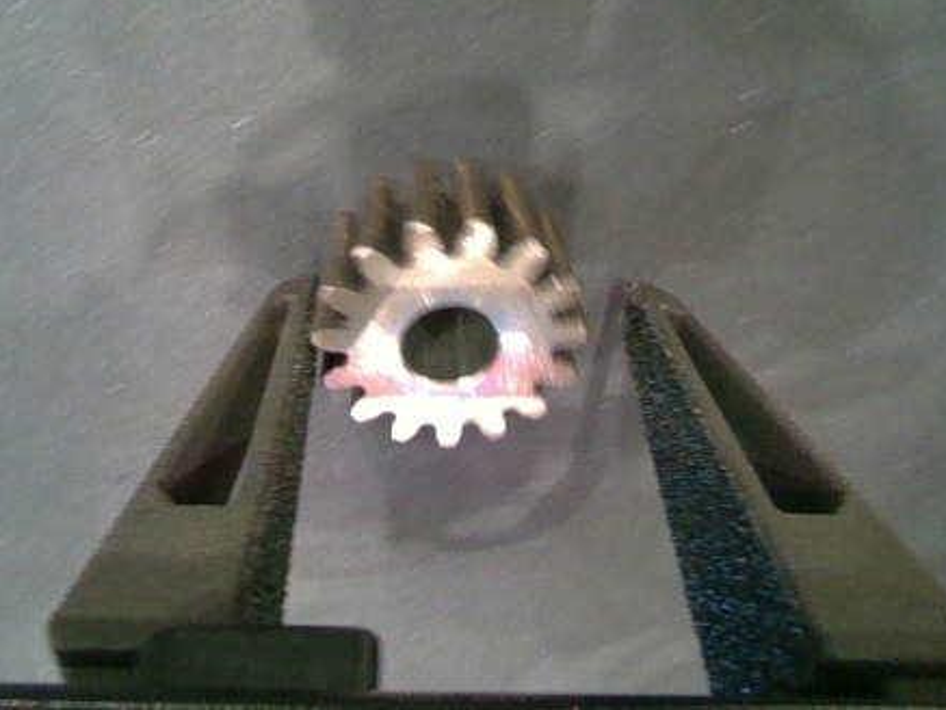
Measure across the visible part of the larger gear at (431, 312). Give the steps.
True size: about 3.8 cm
Opposite edges: (325, 350), (564, 266)
Size in the image = sqrt((564 - 325)^2 + (350 - 266)^2) = 253 px
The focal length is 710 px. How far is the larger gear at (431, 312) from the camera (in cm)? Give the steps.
Depth = focal length * true size / size in the image = 710 * 3.8 / 253 = 10.7 cm
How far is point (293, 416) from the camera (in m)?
0.10
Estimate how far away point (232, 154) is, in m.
0.12
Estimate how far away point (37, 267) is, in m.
0.13
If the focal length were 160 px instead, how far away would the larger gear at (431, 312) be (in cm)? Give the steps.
Depth = focal length * true size / size in the image = 160 * 3.8 / 253 = 2.4 cm
